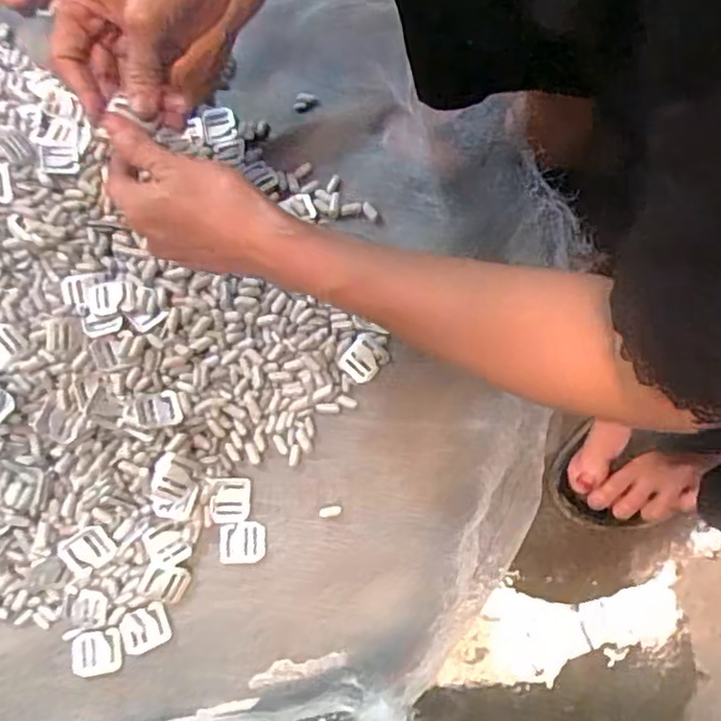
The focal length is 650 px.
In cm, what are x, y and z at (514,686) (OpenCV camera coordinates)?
(11.5, 24.4, 48.6)

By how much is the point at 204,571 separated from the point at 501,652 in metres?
0.234

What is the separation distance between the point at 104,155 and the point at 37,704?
1.466 ft

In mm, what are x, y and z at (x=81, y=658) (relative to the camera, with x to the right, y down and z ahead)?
(-209, 223, 488)

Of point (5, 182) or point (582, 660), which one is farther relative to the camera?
point (5, 182)

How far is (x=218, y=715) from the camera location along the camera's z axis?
464 millimetres

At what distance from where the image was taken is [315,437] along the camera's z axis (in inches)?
20.78

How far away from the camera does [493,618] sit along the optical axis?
1.617 feet

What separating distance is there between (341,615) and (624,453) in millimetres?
243

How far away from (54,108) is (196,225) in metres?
0.352

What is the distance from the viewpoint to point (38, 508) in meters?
0.479

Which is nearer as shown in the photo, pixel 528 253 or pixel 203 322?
pixel 528 253

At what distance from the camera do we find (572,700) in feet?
1.580

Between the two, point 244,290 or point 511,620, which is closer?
point 511,620

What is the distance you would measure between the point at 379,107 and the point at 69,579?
465 millimetres

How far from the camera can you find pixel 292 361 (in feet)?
1.747

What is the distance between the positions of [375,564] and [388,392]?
133 millimetres

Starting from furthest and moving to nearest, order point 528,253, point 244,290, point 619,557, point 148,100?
point 244,290, point 619,557, point 528,253, point 148,100

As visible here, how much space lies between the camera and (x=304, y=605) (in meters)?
0.494

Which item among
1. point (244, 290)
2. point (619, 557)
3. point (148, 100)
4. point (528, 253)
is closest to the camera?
point (148, 100)

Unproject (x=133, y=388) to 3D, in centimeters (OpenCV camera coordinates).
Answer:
(-17.8, 2.2, 51.1)

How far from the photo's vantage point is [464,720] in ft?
1.561

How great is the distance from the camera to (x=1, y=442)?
1.593 feet
